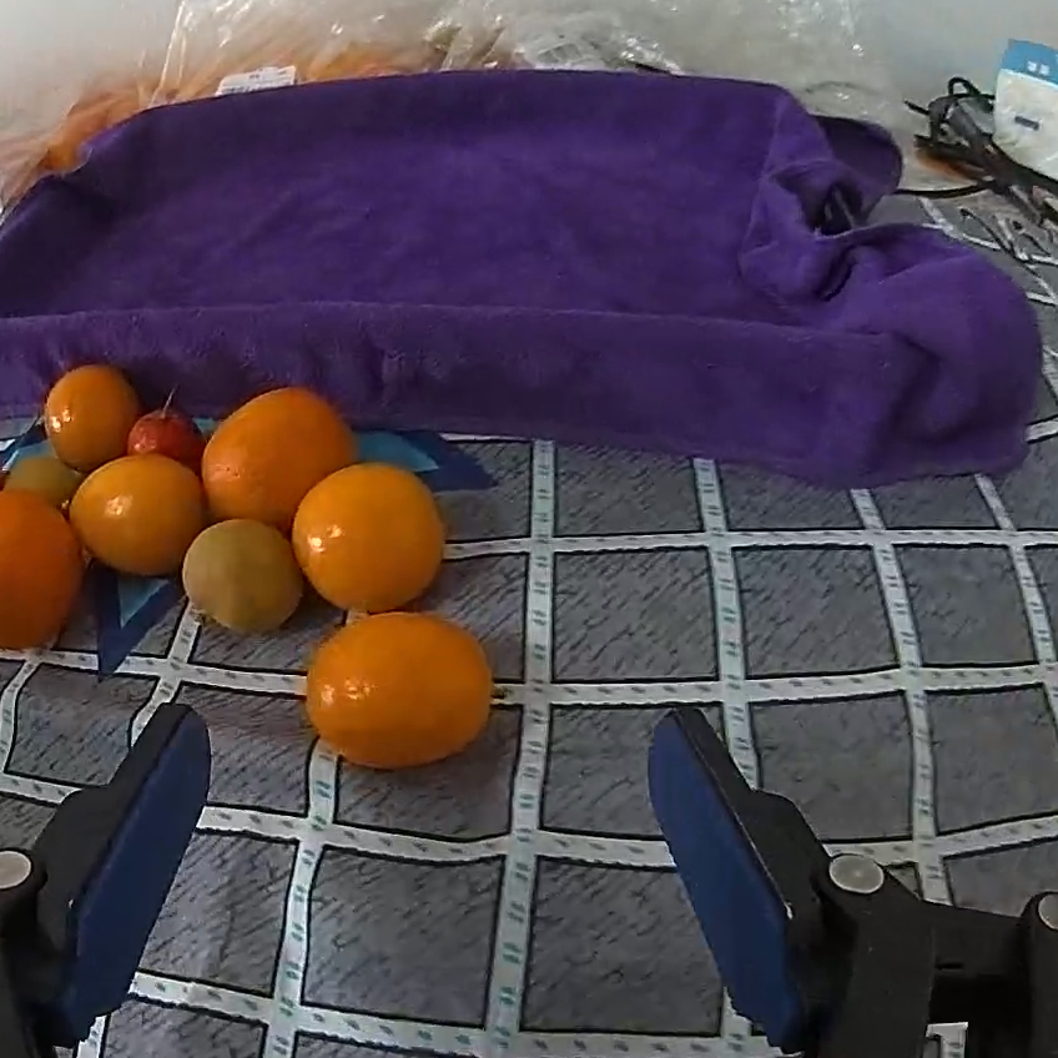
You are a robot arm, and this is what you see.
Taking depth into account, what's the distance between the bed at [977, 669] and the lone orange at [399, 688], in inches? ~5.2 inches
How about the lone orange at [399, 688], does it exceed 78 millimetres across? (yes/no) No.
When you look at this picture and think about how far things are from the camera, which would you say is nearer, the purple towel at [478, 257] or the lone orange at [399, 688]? I'd say the lone orange.
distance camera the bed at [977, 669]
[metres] About 0.141 metres.
